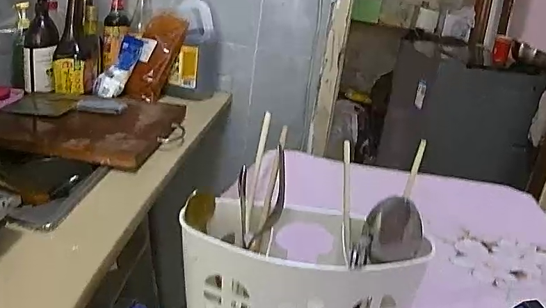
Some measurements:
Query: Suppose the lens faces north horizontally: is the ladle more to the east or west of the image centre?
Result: east
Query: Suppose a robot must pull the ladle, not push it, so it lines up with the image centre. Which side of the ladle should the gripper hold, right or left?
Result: left
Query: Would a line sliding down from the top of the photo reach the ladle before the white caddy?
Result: yes
